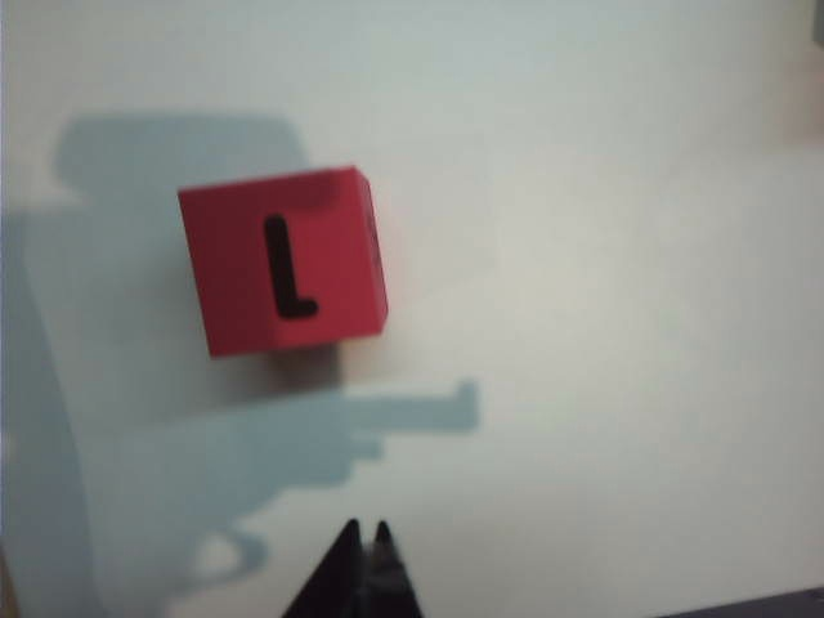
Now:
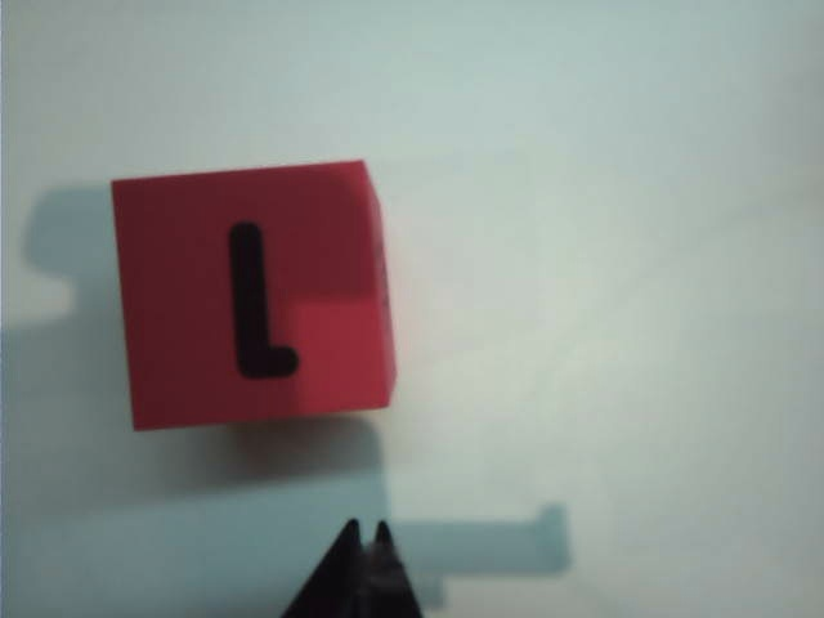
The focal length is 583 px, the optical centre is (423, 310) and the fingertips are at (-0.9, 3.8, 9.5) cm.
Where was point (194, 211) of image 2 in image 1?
[238, 211]
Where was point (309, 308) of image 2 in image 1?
[322, 270]
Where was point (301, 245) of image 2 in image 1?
[316, 231]
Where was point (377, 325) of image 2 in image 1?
[370, 278]
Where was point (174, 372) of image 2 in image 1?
[237, 320]
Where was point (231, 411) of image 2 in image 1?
[275, 343]
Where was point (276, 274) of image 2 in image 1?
[299, 252]
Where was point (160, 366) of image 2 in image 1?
[227, 317]
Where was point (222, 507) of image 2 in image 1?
[266, 413]
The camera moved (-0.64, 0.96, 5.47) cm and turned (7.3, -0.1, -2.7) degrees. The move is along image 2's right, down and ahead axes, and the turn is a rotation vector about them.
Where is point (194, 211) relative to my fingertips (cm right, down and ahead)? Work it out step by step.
Same point in image 1: (238, 211)
Lens distortion: small
With the camera's turn undone = (238, 211) rotated by (-7.3, 0.1, 2.7) degrees = (245, 278)
Disparity in y = 278 - 211 = 67 px
Pixels from centre = 278 - 310 = -32 px
Depth = (focal length * move down - pixels from centre * move ahead) / disparity = (583 * 0.96 - (-32) * 5.47) / 67 = (559.68 - (-175.04)) / 67 = 734.72 / 67 = 11.0 cm
Right of the camera = (x - centre x) * depth / focal length = (194 - 423) * 11.0 / 583 = -4.3 cm
Down from the camera = (y - centre y) * depth / focal length = (211 - 310) * 11.0 / 583 = -1.9 cm
Offset = (right, down, depth) - fingertips = (-4.3, -1.9, 11.0) - (-0.9, 3.8, 9.5) = (-3.4, -5.7, 1.5) cm
Would closing now pinch that exact spot? no
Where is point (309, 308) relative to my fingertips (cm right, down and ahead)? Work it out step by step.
Same point in image 1: (322, 270)
Lens distortion: small
With the camera's turn undone = (322, 270) rotated by (-7.3, 0.1, 2.7) degrees = (323, 340)
Disparity in y = 340 - 308 = 32 px
Pixels from centre = 340 - 310 = 30 px
Depth = (focal length * move down - pixels from centre * move ahead) / disparity = (583 * 0.96 - 30 * 5.47) / 32 = (559.68 - 164.1) / 32 = 395.58 / 32 = 12.4 cm
Right of the camera = (x - centre x) * depth / focal length = (309 - 423) * 12.4 / 583 = -2.4 cm
Down from the camera = (y - centre y) * depth / focal length = (308 - 310) * 12.4 / 583 = 0.0 cm
Offset = (right, down, depth) - fingertips = (-2.4, 0.0, 12.4) - (-0.9, 3.8, 9.5) = (-1.5, -3.8, 2.9) cm
Would closing now pinch that exact spot? no
